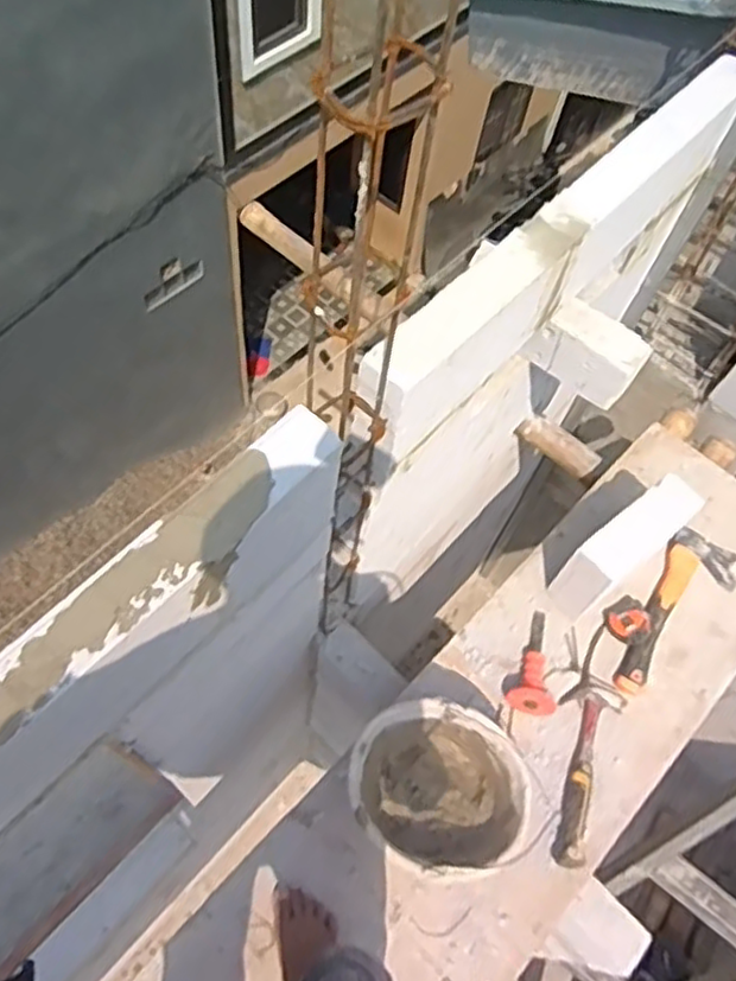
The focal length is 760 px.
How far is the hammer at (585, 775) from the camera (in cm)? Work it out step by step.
Edges: (598, 685), (558, 864)
Real span across the view ≈ 29.4 cm
Apparent span = sqrt((598 - 558)^2 + (864 - 685)^2) = 183 px
Distance = focal length * real span / apparent span = 760 * 29.4 / 183 = 122.1 cm
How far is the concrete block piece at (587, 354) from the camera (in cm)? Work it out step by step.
Edges: (545, 323), (631, 384)
Real span across the view ≈ 18.2 cm
Apparent span = sqrt((631 - 545)^2 + (384 - 323)^2) = 105 px
Distance = focal length * real span / apparent span = 760 * 18.2 / 105 = 131.7 cm
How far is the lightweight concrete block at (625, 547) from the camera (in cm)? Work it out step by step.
Edges: (552, 609), (691, 486)
Real span across the view ≈ 33.0 cm
Apparent span = sqrt((691 - 552)^2 + (609 - 486)^2) = 186 px
Distance = focal length * real span / apparent span = 760 * 33.0 / 186 = 134.8 cm
